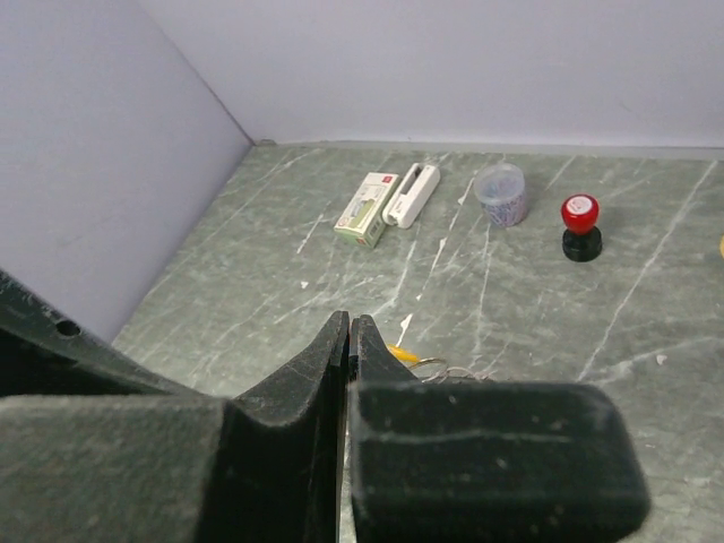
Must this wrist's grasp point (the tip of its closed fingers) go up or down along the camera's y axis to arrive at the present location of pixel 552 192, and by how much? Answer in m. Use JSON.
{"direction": "up", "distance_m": 0.113}

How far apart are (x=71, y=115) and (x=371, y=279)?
53.0 centimetres

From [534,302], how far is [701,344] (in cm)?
15.4

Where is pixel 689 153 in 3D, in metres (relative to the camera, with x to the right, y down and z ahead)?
(0.374, -0.135, 0.515)

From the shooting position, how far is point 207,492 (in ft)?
0.097

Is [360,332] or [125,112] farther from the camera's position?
[125,112]

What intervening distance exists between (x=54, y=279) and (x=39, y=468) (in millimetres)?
812

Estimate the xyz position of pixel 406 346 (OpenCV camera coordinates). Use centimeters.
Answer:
(4.3, 9.2, 52.4)

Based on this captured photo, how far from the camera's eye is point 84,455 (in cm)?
3.1

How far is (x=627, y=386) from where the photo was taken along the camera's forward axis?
40.9 centimetres

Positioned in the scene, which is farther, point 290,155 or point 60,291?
point 290,155

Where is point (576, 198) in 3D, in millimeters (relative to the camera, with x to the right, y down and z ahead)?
(212, -72, 455)

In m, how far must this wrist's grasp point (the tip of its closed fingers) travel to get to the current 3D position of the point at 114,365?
0.117

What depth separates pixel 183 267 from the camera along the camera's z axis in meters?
0.790

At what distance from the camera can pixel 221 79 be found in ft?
2.704

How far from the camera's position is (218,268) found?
74.8cm

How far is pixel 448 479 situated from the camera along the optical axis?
1.19 inches

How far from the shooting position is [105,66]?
2.307ft

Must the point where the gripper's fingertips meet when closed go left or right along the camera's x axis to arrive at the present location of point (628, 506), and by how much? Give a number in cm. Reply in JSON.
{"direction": "right", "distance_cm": 2.0}

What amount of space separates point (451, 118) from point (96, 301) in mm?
656

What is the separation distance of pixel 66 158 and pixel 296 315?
17.26 inches

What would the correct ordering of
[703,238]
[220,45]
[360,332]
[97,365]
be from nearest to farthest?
[360,332], [97,365], [703,238], [220,45]

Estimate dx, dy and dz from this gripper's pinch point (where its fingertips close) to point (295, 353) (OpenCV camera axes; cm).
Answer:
(-9.5, 9.5, 43.5)

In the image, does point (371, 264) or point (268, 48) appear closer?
point (371, 264)

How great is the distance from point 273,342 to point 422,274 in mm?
224

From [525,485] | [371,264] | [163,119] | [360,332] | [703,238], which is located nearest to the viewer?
[525,485]

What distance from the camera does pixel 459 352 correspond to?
49.5cm
